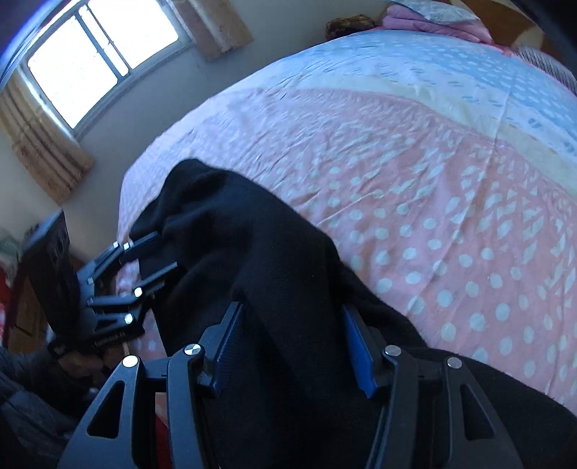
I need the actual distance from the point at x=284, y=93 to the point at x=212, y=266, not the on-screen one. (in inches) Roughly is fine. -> It comes to 13 in.
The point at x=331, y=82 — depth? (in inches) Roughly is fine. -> 11 in.
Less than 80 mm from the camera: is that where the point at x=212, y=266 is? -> No
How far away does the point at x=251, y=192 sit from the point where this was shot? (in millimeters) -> That's 171 mm.
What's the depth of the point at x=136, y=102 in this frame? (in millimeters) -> Around 867 mm.
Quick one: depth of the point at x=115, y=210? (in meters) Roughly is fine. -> I'd estimate 1.15 m.
